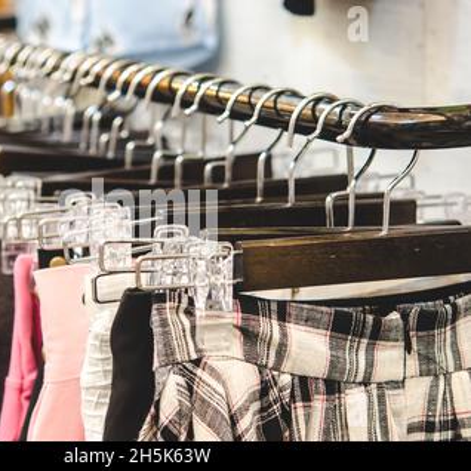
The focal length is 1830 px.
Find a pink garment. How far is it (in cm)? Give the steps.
Pixel: (21, 353)
Edge pixels: (14, 440), (31, 255)
Size in the image = sqrt((31 - 14)**2 + (440 - 255)**2) = 186 px
Real size ~ 21.8 cm
Distance = focal length * real size / size in the image = 1830 * 21.8 / 186 = 214.5 cm
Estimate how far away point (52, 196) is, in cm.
229.4
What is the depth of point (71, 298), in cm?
201.6
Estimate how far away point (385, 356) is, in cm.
191.3
